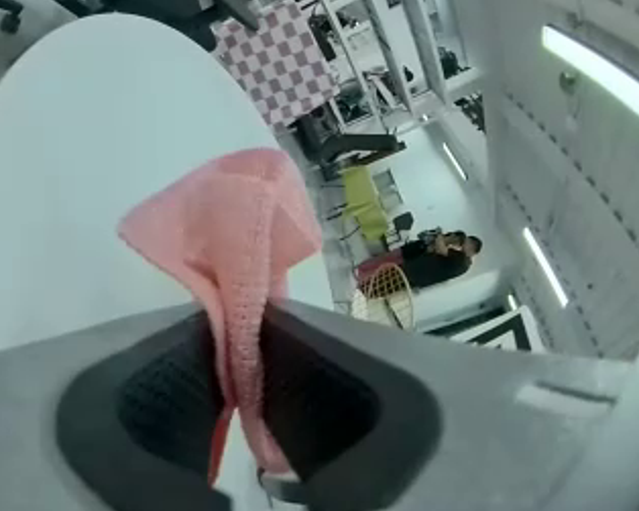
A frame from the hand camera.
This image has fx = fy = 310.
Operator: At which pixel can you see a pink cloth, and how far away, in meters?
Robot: (237, 226), 0.10 m
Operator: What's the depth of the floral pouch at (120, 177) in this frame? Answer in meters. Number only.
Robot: not in frame
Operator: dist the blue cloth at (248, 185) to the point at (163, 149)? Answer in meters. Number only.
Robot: no blue cloth in this image
